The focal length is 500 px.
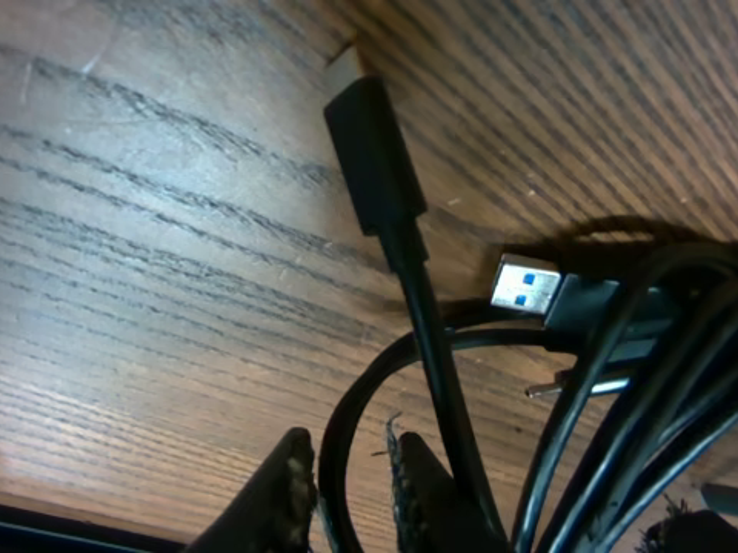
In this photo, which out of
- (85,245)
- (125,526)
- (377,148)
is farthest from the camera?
(125,526)

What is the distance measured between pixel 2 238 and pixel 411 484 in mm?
97

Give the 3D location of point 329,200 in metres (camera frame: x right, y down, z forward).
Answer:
(-0.008, -0.015, 0.101)

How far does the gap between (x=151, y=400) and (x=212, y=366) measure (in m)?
0.03

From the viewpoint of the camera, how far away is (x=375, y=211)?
0.08m

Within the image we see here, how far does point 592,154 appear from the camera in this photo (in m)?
0.10

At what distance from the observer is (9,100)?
8.4cm

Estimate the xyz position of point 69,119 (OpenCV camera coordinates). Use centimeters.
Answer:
(-5.3, -2.8, 8.7)

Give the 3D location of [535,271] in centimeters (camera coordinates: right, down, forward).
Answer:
(3.6, -0.1, 10.9)

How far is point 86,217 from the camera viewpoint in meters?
0.10

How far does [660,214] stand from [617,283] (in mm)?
18

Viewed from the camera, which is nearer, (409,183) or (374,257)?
(409,183)

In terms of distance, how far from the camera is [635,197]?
4.14 inches

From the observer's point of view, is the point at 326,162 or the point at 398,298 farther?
the point at 398,298

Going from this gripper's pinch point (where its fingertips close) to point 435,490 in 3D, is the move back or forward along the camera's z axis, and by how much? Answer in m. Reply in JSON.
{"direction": "back", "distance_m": 0.026}

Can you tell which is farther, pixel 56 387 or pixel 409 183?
pixel 56 387

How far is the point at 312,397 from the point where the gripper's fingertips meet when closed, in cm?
5.5

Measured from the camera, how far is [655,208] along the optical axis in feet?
0.35

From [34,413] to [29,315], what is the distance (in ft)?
0.15

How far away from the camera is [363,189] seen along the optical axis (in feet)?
0.27

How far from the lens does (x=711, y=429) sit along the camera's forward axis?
0.320ft

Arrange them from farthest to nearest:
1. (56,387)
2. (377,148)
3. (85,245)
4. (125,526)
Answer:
(125,526) → (56,387) → (85,245) → (377,148)

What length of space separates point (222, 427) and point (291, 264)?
7.3 cm

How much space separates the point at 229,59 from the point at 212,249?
1.64 inches

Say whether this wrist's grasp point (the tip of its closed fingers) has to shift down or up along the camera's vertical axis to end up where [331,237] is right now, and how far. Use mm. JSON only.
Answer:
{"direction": "up", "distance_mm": 42}

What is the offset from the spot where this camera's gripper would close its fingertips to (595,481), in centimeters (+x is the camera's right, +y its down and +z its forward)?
(4.7, 0.6, 0.1)

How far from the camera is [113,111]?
3.40 inches
